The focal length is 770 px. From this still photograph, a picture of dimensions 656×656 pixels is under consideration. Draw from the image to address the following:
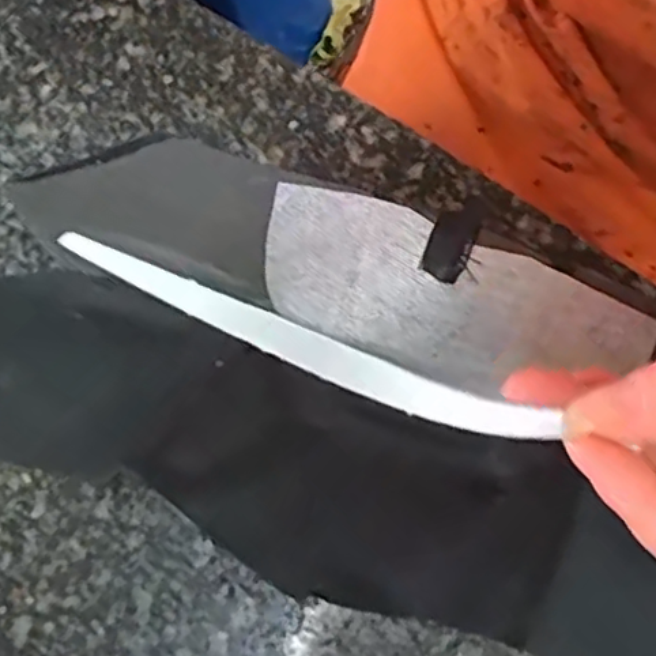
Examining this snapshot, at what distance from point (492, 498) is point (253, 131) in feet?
0.551

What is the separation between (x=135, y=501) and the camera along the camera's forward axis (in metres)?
0.288

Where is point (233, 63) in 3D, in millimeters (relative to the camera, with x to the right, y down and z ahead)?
(-38, -111, 317)

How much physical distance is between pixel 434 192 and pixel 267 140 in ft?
0.232

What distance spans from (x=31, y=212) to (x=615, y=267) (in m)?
0.216

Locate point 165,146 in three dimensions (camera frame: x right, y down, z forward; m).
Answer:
(-0.063, -0.073, 0.309)

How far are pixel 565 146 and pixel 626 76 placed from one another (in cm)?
4.6

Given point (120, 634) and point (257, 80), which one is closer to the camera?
point (120, 634)

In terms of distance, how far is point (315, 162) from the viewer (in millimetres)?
305

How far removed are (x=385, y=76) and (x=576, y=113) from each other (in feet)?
0.399

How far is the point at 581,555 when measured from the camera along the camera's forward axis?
0.842ft

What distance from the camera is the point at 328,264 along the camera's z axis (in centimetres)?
27.5

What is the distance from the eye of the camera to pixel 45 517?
11.46 inches

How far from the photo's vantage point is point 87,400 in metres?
0.296

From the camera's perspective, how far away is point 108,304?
0.290 m

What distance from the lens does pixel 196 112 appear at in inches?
12.41

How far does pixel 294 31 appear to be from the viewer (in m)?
1.109

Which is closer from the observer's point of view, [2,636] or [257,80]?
[2,636]

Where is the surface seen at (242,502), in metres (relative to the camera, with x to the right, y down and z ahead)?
(-0.025, 0.054, 0.262)

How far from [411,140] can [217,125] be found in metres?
0.079
